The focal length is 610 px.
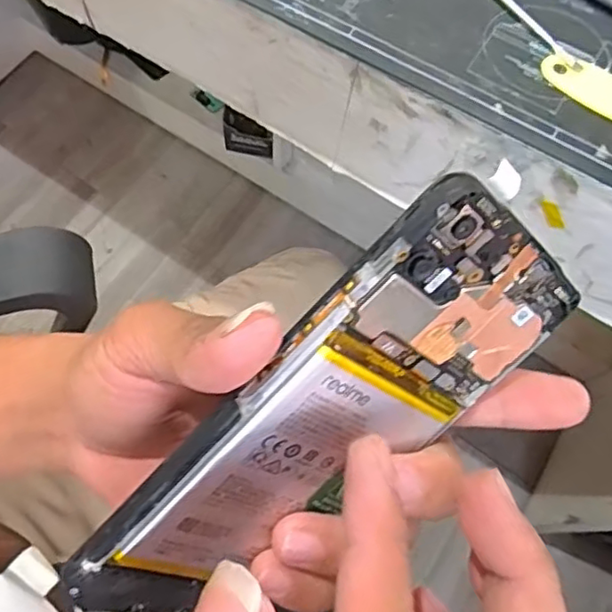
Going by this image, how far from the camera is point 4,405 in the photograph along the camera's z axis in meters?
0.248

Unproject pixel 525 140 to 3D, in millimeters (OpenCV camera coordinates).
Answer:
(119, -91, 333)

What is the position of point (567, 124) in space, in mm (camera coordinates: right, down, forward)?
(143, -99, 335)

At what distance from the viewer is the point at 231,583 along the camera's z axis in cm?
13.6

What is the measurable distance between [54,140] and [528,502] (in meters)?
1.088

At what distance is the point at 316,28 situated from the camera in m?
0.356

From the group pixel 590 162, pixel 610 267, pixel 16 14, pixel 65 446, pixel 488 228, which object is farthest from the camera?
pixel 16 14

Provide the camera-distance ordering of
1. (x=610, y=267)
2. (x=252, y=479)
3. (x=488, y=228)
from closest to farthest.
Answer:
1. (x=488, y=228)
2. (x=252, y=479)
3. (x=610, y=267)

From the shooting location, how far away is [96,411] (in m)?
0.202

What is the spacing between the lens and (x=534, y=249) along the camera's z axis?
0.163 m

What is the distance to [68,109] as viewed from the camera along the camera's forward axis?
1.230 metres

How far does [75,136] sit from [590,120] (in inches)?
43.71

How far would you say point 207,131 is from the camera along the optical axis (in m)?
1.164

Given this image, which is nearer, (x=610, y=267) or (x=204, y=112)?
(x=610, y=267)

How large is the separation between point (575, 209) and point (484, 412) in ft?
0.648

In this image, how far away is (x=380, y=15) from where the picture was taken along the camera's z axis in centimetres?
35.9

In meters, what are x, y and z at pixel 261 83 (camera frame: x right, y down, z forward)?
(-0.031, -0.158, 0.422)

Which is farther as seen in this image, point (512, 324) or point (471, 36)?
point (471, 36)

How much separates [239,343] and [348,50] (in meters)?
0.267

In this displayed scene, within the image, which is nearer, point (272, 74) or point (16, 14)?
point (272, 74)

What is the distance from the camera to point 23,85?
1223 millimetres

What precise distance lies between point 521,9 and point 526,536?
12.72 inches

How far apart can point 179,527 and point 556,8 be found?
1.184 feet
